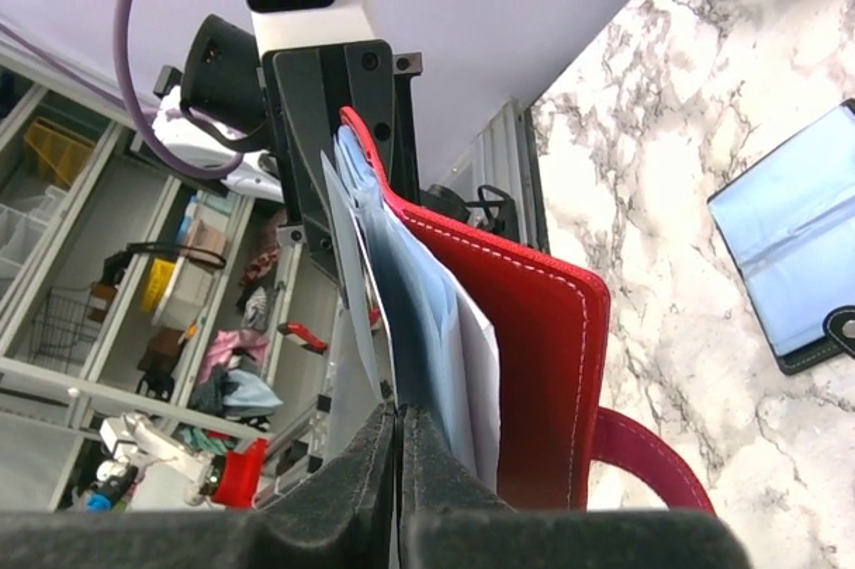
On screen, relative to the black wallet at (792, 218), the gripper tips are lower.
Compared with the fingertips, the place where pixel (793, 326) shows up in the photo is higher.
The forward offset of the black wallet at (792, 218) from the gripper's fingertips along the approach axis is 20 cm.
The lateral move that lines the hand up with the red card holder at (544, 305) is 3 cm right.
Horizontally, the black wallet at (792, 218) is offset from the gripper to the right.
